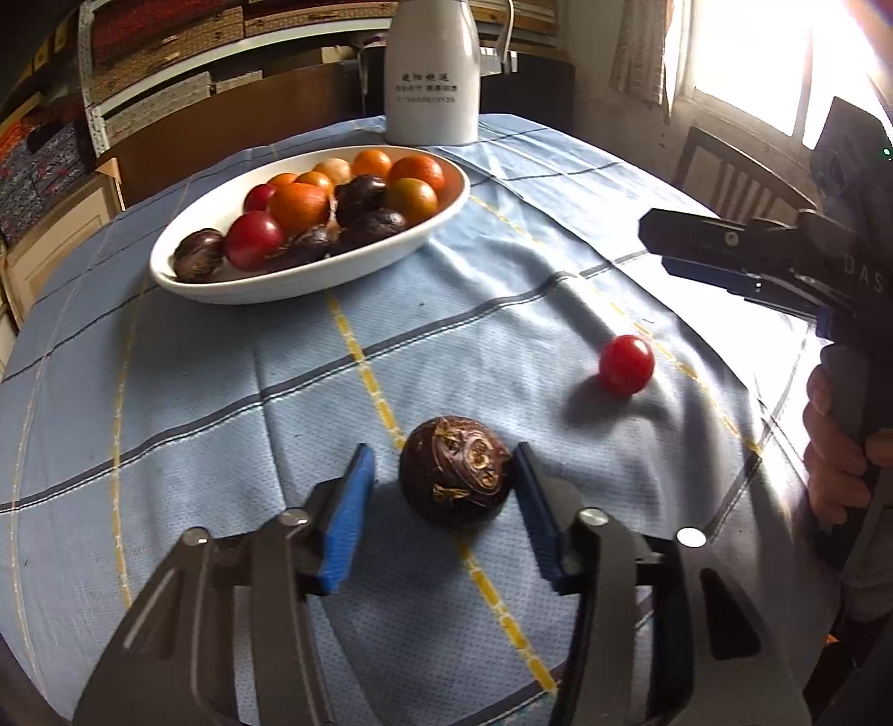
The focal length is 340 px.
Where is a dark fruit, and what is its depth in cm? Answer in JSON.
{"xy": [454, 462], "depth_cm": 10.5}
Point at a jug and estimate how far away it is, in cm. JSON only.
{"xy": [447, 99], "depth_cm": 35.4}
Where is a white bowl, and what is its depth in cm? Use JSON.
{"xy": [215, 210], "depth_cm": 24.9}
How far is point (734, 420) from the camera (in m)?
0.139
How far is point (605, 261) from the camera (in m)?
0.229
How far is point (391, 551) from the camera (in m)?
0.110
